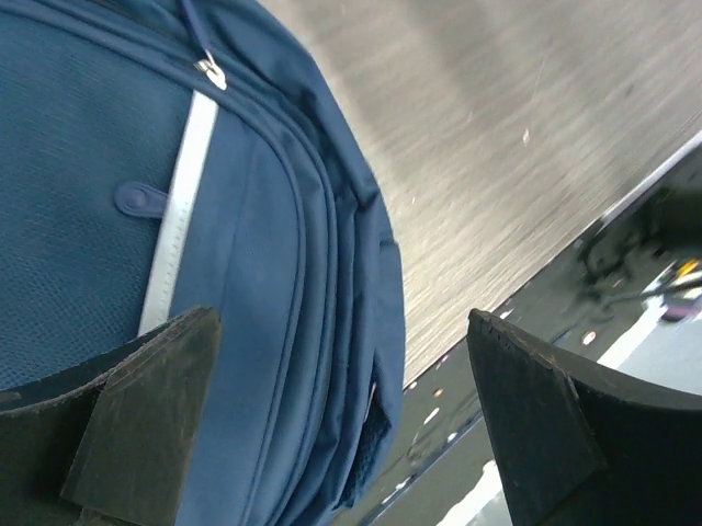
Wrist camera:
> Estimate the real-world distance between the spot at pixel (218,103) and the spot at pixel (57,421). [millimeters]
about 147 mm
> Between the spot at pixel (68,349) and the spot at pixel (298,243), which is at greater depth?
the spot at pixel (298,243)
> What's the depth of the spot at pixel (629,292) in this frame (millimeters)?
about 377 mm
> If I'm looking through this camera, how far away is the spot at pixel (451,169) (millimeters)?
about 301 mm
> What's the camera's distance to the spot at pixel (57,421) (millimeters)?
about 67 mm
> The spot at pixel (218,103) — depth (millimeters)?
about 181 mm
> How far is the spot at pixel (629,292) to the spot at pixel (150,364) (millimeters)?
about 403 mm
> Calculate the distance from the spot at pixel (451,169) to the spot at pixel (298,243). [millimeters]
about 150 mm
